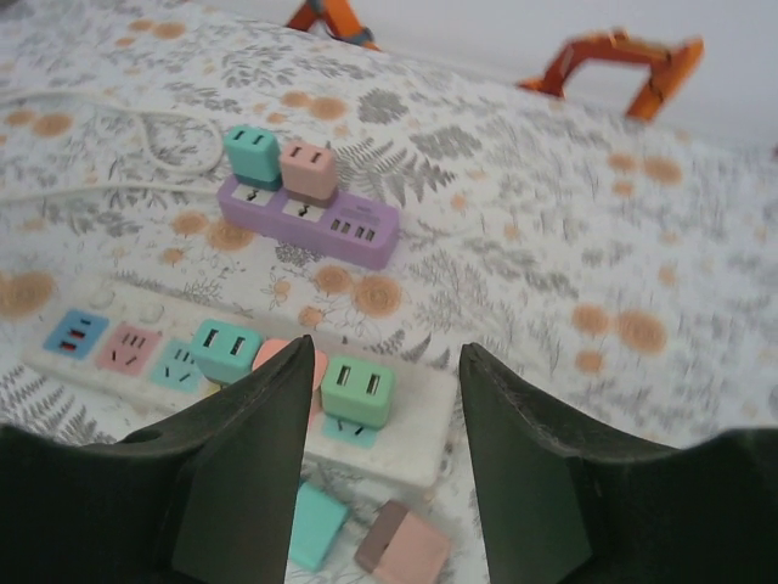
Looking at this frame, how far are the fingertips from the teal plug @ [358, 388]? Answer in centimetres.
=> 13.2 cm
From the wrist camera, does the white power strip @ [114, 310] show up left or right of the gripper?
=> left
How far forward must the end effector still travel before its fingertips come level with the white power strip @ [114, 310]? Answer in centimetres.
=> 13.2 cm
